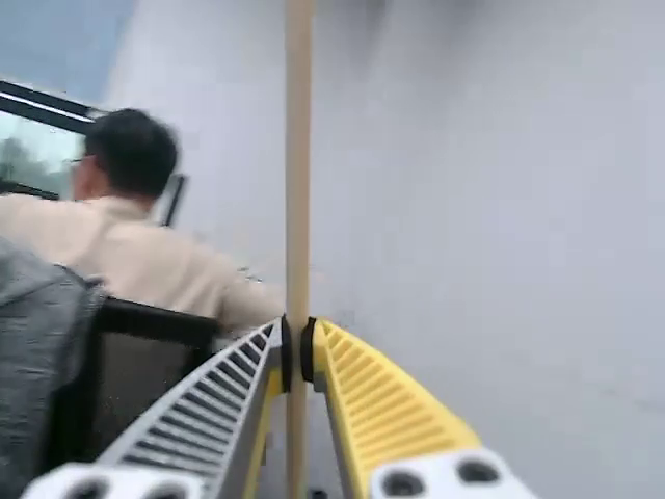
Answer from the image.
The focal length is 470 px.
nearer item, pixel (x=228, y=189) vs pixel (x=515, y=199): pixel (x=515, y=199)
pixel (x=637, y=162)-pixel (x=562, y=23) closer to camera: pixel (x=637, y=162)
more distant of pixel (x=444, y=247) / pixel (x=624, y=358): pixel (x=444, y=247)
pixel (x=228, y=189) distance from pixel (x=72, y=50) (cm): 85
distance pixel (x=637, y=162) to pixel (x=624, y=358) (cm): 37
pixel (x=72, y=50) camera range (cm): 195
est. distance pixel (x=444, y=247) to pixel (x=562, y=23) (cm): 63
